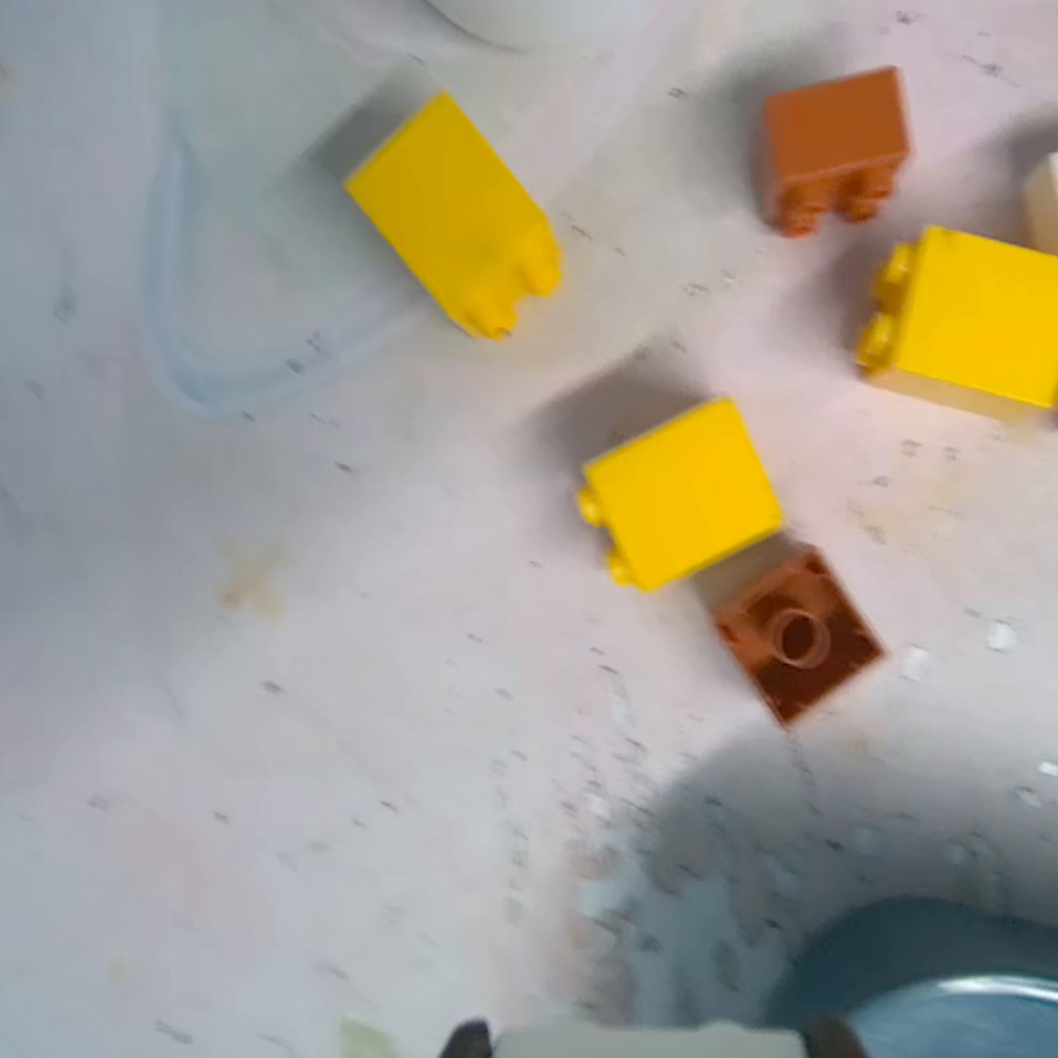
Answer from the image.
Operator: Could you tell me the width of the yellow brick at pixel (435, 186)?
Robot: 0.03 meters
